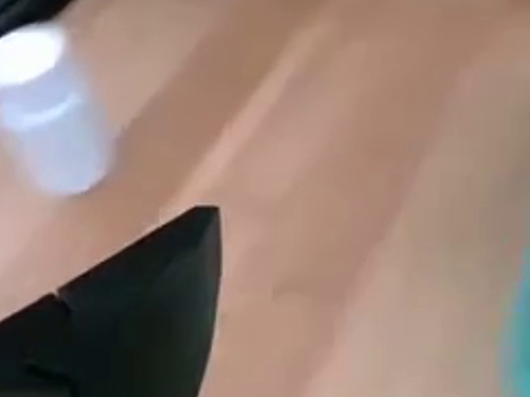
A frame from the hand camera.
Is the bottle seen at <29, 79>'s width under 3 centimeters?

nope

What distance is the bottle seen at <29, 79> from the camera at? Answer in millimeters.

about 280 millimeters

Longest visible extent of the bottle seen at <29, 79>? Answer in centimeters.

about 7.6 centimeters

